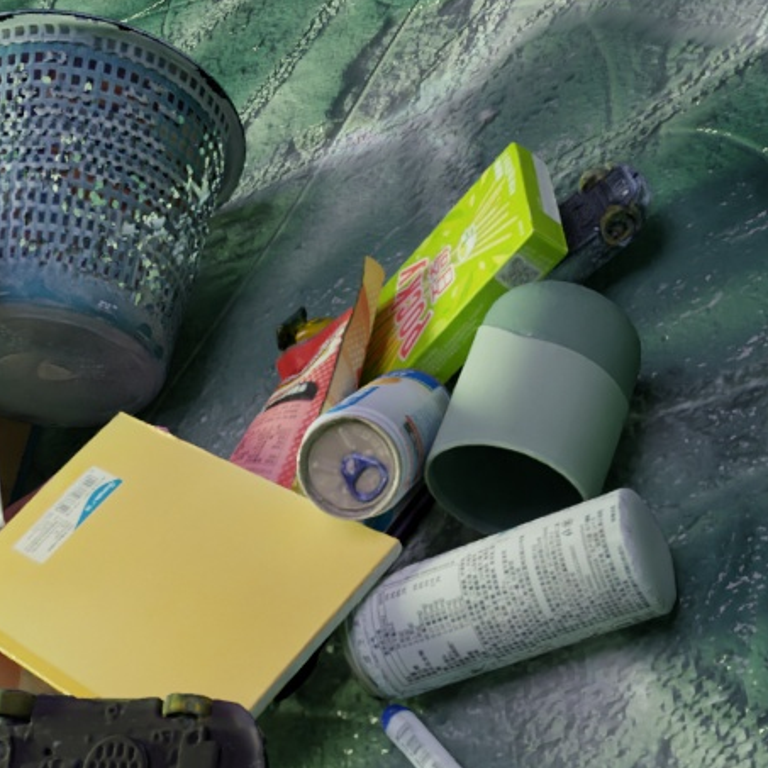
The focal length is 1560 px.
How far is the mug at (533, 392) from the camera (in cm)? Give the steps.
Endpoints: (578, 284), (489, 533)
Real size ≈ 12.9 cm
Apparent size = √((578 − 489)² + (533 − 284)²) = 264 px
Distance from the camera = focal length × real size ÷ apparent size = 1560 × 12.9 ÷ 264 = 76.2 cm
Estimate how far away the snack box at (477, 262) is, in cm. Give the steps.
Endpoints: (548, 173), (365, 380)
Real size ≈ 14.9 cm
Apparent size = √((548 − 365)² + (380 − 173)²) = 276 px
Distance from the camera = focal length × real size ÷ apparent size = 1560 × 14.9 ÷ 276 = 84.2 cm
